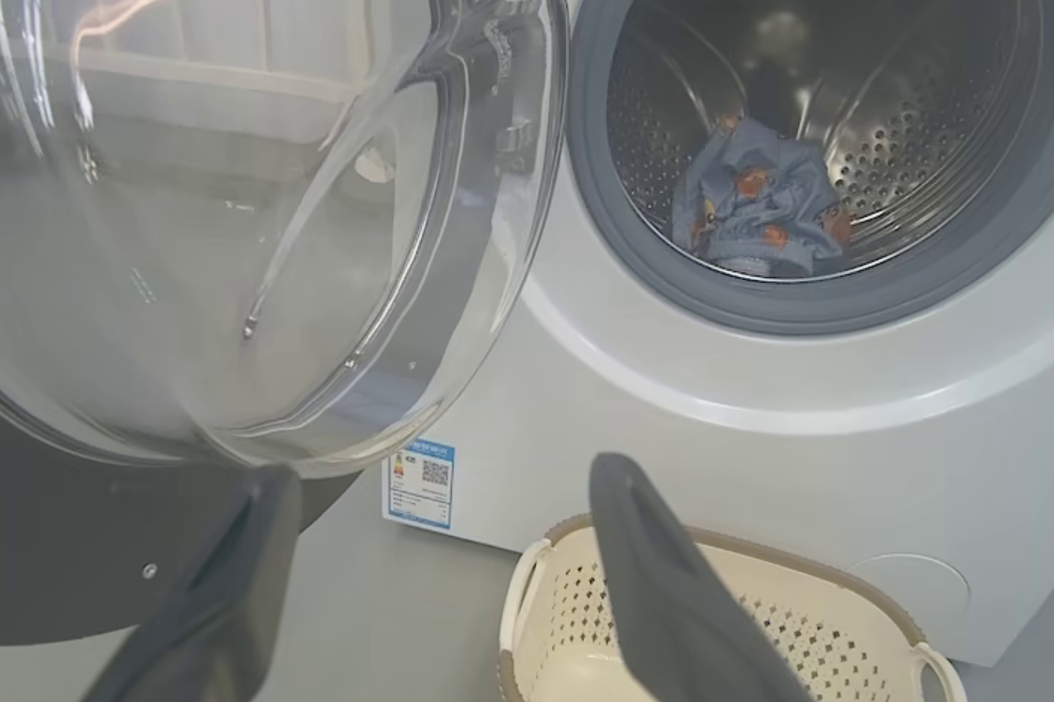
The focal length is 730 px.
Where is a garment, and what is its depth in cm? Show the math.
Position in the image: (755, 208)
Edge pixels: (684, 175), (849, 233)
Size in pixels = sqrt((849 - 684)**2 + (233 - 175)**2) = 175 px
Physical size ~ 15.1 cm
Distance = focal length * physical size / size in pixels = 730 * 15.1 / 175 = 63.0 cm
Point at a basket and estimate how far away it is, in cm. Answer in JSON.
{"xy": [562, 680], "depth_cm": 59.6}
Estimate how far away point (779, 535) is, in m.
0.599
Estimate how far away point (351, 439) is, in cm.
29.7
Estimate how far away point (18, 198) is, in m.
0.207
